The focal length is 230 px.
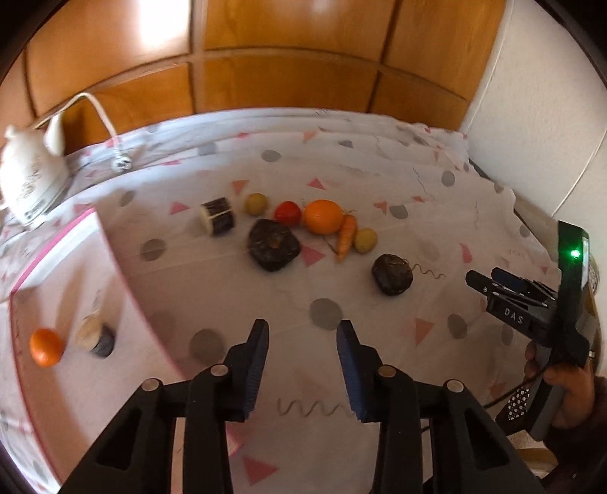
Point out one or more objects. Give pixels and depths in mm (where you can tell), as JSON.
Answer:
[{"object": "white teapot", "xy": [29, 182]}, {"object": "large orange", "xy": [323, 217], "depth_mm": 233}, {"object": "dark-skinned slice", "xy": [96, 335]}, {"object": "pink-rimmed tray", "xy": [57, 243]}]

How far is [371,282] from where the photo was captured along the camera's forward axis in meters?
0.23

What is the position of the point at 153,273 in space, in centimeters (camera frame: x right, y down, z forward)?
(-14.3, 0.8, 19.4)

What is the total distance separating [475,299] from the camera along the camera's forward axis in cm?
23.0

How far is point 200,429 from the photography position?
4.7 centimetres

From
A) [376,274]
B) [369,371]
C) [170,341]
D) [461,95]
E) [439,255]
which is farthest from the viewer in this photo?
[461,95]

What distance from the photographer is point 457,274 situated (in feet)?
0.82

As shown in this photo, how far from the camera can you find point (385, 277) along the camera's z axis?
8.26 inches

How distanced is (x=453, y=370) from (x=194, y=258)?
278mm

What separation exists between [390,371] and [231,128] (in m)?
0.43

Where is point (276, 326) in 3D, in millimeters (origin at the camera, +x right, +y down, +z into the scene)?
(-20, 50, 188)

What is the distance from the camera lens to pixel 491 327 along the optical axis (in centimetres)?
20.9

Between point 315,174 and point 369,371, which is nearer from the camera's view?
point 369,371

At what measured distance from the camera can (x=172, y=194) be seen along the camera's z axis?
0.26 meters

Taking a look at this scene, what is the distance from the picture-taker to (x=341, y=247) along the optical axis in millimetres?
239

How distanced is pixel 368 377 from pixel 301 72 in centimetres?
50.3

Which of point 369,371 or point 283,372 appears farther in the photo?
point 283,372

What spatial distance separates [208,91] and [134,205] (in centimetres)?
27.0
